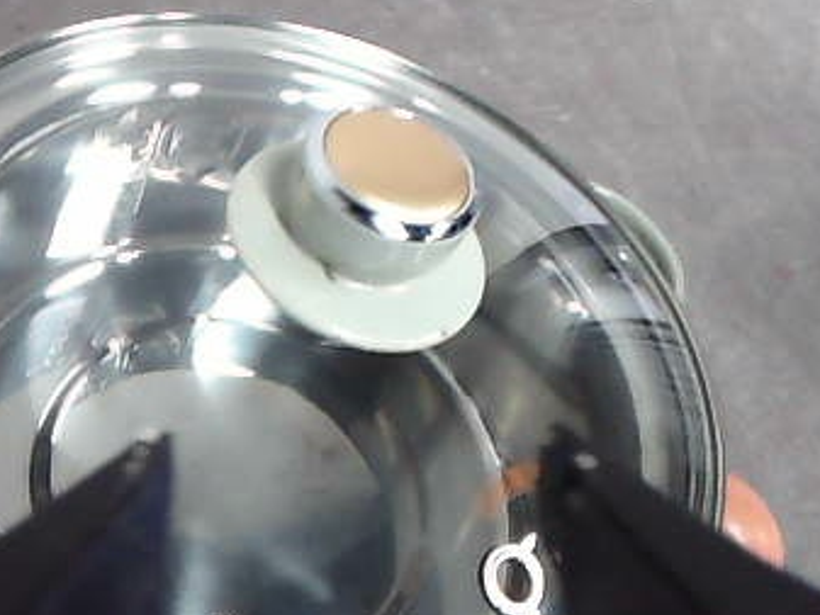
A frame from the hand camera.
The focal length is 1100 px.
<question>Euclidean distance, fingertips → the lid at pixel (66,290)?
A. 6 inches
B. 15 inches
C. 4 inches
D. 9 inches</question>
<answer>D.</answer>
